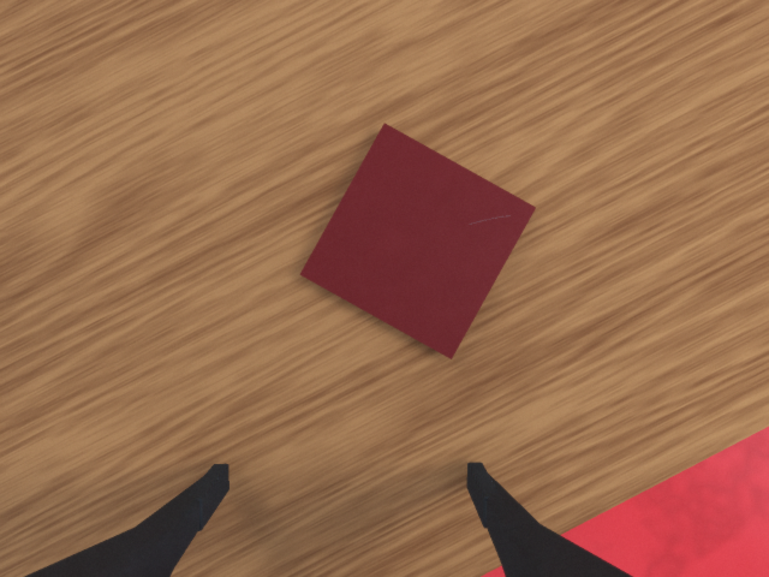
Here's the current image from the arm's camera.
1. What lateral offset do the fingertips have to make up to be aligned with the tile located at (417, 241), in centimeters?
2.6 to the right
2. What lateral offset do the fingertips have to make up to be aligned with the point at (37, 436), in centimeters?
12.4 to the left
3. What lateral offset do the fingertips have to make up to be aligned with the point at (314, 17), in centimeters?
1.4 to the left
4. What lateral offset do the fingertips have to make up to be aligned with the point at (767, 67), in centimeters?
16.5 to the right
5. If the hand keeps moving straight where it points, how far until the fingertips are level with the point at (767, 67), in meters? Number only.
0.006
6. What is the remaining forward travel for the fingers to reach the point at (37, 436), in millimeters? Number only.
7
